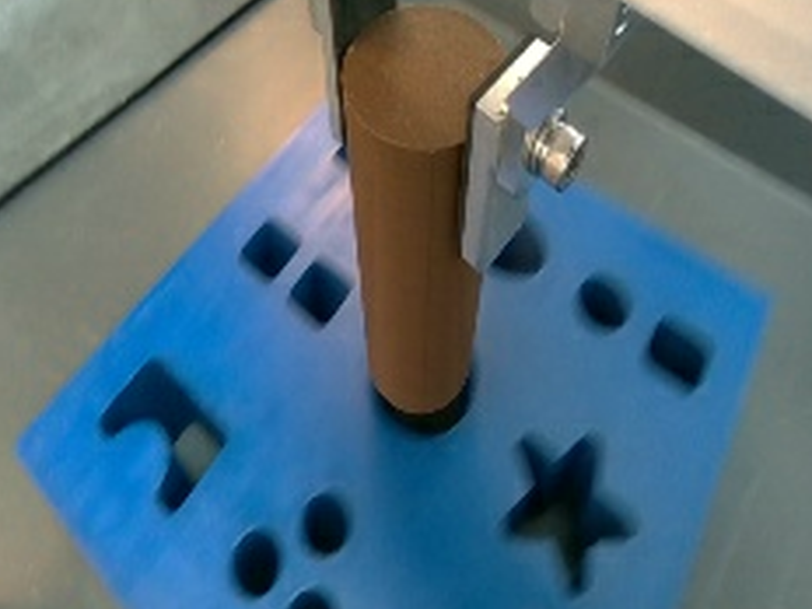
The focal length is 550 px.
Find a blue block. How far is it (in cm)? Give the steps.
Location: (295, 554)
Opposite edges: (87, 366), (695, 543)
Apparent size = √((695 - 87)² + (543 - 366)²) = 633 px
Physical size ≈ 24.7 cm
Distance from the camera = focal length · physical size / apparent size = 550 · 24.7 / 633 = 21.5 cm
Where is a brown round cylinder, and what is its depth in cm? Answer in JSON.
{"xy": [411, 82], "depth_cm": 12.7}
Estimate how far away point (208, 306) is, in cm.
24.8
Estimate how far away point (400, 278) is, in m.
0.146
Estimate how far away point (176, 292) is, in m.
0.252
